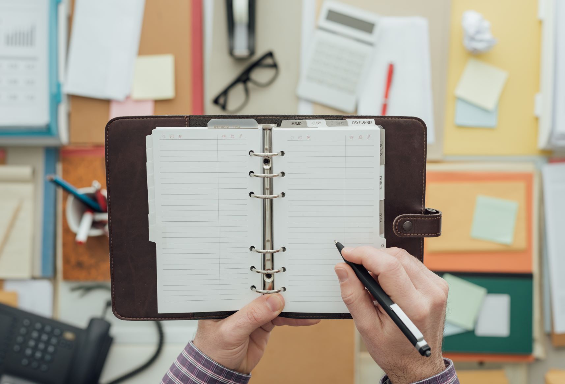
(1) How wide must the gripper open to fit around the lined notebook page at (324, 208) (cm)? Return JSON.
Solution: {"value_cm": 10.0}
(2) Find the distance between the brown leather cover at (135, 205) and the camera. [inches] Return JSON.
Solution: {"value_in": 17.9}
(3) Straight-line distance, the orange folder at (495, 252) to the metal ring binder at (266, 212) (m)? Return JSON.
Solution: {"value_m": 0.420}
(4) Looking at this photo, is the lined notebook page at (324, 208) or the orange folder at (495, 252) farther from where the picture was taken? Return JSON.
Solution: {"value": "orange folder"}
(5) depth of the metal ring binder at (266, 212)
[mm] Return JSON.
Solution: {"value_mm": 440}
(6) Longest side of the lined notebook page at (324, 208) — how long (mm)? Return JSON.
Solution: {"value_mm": 178}
